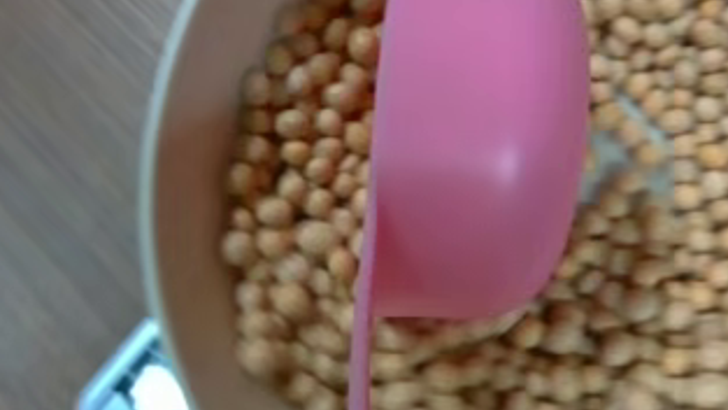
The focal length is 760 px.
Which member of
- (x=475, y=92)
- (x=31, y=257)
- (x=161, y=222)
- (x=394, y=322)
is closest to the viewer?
(x=475, y=92)

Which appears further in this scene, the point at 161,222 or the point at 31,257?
the point at 31,257

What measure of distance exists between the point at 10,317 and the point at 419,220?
19.0 cm

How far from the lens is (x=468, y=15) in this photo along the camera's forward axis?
0.385ft

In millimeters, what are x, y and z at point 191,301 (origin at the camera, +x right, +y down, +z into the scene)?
(-32, 18, 141)

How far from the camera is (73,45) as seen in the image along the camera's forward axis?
0.869 ft

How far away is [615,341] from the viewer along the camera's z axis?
0.506ft

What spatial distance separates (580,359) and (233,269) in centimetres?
7.5

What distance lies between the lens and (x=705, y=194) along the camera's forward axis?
163 mm

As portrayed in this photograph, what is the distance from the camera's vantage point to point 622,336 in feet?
0.507

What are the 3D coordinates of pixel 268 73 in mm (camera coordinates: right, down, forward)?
(-21, -28, 165)

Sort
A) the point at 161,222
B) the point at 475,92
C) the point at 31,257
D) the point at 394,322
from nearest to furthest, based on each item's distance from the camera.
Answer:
the point at 475,92 → the point at 161,222 → the point at 394,322 → the point at 31,257

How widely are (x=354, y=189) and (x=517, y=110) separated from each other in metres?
0.057

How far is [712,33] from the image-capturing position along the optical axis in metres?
0.166

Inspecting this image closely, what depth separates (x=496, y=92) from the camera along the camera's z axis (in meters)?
0.114

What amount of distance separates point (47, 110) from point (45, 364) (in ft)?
0.284

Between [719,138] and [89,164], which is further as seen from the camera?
[89,164]

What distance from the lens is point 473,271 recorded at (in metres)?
0.119

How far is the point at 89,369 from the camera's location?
0.792ft

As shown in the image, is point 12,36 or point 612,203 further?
point 12,36

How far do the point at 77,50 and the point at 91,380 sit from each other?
0.113 metres

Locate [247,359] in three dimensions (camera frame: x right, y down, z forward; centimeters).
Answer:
(-2.3, 3.1, 14.9)

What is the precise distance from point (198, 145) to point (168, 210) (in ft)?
0.052
